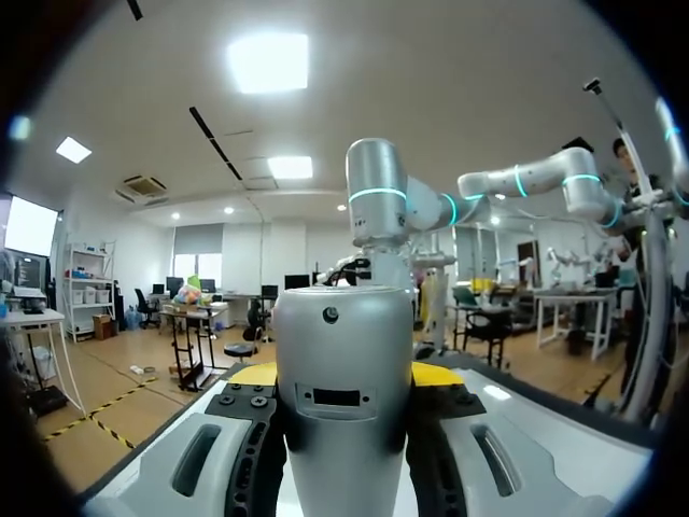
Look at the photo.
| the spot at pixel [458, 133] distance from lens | 6.9 feet |
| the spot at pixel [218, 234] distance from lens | 15.4 feet |
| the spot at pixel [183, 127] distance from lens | 5.3 feet |
